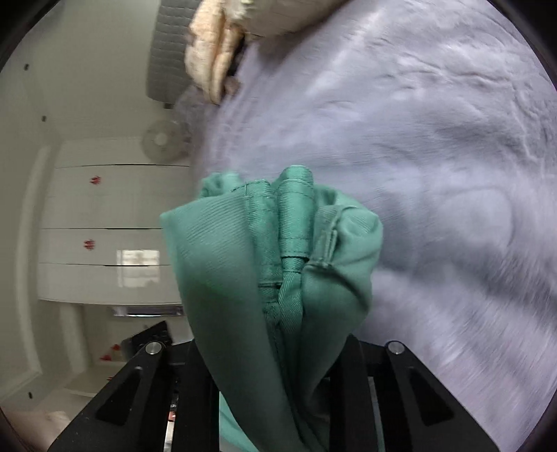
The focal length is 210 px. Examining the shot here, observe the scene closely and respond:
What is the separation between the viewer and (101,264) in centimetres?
165.2

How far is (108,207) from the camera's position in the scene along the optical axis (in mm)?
1770

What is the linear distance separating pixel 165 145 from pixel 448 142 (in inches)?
101.54

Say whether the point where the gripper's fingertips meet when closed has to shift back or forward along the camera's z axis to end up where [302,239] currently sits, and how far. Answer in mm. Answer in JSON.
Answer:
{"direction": "back", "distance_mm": 54}

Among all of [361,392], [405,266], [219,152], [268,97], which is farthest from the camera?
[219,152]

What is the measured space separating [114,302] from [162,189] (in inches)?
52.29

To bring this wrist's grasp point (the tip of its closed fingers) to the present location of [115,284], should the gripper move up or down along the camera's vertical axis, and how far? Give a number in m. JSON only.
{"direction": "down", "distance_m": 0.453}

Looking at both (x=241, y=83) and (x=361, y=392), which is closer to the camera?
(x=361, y=392)

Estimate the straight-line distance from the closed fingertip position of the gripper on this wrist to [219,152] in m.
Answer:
0.41

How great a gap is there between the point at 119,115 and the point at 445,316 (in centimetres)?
257.0

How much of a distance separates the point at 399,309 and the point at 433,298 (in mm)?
22

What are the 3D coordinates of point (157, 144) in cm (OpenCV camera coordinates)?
(-134.7, -105.7, 206.6)

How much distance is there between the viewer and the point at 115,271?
5.656 feet

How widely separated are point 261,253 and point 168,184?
2.47 m

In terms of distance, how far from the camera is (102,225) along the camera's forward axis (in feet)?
5.62

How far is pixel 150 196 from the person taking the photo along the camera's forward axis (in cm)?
205.0

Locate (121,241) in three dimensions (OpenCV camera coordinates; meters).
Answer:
(-1.565, 0.053, 1.813)

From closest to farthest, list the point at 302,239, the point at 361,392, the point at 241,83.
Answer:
the point at 361,392 → the point at 302,239 → the point at 241,83

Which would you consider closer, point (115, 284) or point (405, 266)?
point (405, 266)

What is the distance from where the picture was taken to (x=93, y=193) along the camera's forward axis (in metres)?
1.69

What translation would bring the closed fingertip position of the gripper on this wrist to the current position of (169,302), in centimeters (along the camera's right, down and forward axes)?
(-107.5, 64.5, 183.9)

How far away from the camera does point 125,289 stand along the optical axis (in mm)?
1757

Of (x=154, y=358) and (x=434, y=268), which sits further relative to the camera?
(x=434, y=268)

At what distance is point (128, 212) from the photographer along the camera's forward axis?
1.89m

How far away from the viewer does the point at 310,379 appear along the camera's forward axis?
0.205ft

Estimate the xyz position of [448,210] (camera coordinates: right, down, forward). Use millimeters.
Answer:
(81, -12, 76)
